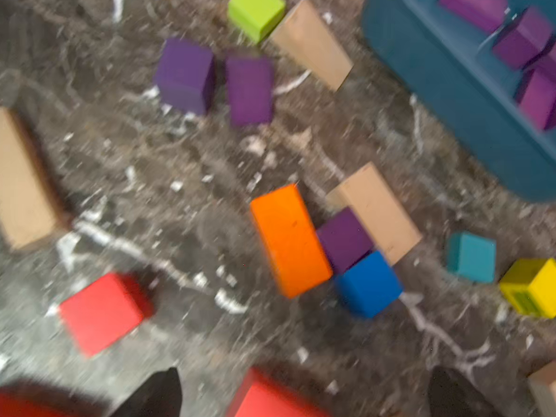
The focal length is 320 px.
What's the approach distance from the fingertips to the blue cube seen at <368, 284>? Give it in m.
Still 0.094 meters.
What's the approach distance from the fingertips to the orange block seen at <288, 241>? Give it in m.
Still 0.100 meters.
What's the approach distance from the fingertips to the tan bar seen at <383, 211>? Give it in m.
Still 0.124 meters.
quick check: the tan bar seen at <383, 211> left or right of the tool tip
Right, as far as I can tell.
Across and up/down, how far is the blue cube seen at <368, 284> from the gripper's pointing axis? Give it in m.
It's 0.041 meters to the right and 0.039 meters down in the gripper's frame.
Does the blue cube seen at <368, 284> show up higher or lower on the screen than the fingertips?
In the photo, the blue cube seen at <368, 284> appears higher than the fingertips.
